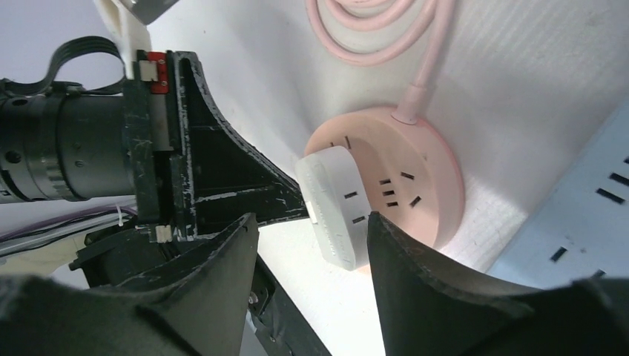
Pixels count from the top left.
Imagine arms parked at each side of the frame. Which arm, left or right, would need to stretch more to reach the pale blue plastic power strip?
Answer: Left
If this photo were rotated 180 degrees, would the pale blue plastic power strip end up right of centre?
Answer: No
